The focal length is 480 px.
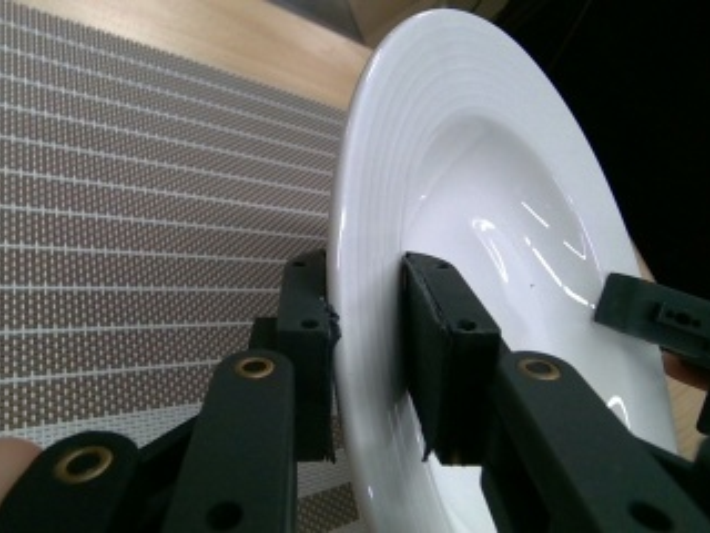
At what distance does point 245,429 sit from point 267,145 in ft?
0.588

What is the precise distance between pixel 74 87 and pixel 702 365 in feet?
0.885

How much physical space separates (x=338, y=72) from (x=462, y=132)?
15.7cm

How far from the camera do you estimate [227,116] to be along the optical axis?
0.211 m

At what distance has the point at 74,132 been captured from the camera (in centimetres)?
15.8

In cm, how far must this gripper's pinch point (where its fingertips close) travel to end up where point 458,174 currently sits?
8.2

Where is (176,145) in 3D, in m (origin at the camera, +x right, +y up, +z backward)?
(-0.070, 0.047, -0.185)

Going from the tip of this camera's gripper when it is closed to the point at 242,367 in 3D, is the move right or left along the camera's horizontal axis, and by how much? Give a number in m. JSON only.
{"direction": "left", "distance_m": 0.019}

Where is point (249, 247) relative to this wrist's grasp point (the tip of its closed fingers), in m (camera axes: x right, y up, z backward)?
(-0.043, 0.015, -0.071)

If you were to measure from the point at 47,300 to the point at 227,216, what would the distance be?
0.239ft

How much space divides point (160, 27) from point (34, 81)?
0.073 m

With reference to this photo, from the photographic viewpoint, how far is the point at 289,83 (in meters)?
0.255

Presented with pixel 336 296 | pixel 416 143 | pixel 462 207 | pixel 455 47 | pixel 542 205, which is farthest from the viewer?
pixel 542 205

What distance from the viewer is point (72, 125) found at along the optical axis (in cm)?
15.8

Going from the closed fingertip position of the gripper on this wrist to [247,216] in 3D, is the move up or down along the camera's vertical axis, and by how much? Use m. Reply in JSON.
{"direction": "up", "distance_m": 0.028}

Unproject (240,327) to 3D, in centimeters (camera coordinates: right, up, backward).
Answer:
(-4.0, -2.1, -16.6)

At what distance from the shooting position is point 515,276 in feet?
0.653

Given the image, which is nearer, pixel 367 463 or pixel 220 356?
pixel 367 463

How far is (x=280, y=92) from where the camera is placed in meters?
0.246

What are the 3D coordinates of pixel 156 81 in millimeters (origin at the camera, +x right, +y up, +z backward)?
(-82, 77, -193)

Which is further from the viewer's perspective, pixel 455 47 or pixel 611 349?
pixel 611 349

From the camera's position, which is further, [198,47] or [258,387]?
[198,47]

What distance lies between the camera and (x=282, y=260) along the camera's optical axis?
193 millimetres

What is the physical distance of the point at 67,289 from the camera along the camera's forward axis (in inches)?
5.25

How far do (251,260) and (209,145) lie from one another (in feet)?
0.177

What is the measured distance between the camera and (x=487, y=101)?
0.169 m

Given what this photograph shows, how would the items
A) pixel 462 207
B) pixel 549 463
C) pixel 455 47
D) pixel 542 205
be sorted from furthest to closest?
pixel 542 205
pixel 462 207
pixel 455 47
pixel 549 463
